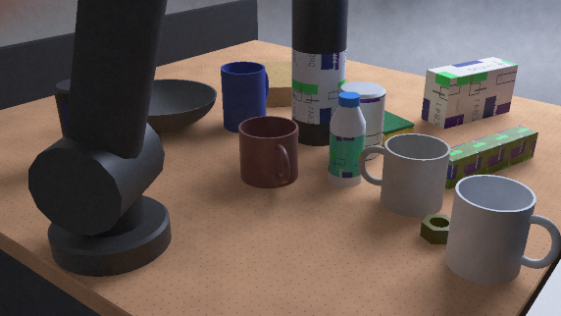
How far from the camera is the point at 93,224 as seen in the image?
621mm

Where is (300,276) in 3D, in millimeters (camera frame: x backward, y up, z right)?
(-637, -132, 23)

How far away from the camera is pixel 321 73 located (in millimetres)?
906

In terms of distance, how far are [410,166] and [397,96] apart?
1.615 feet

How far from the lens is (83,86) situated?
57.4 centimetres

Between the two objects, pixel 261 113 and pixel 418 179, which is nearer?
pixel 418 179

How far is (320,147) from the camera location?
955 mm

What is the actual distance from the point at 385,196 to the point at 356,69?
25.75 inches

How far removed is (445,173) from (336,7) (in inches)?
12.07

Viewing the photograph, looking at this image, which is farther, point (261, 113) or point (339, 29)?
point (261, 113)

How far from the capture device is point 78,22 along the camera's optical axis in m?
0.556

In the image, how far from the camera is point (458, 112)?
3.371ft

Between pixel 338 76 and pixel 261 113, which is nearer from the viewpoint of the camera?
pixel 338 76

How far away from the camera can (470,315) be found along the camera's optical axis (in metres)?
0.572

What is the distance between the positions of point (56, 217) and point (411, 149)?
0.462 m

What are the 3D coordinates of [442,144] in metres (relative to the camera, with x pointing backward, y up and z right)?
(-0.765, 0.018, 0.220)

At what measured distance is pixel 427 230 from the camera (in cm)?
69.3
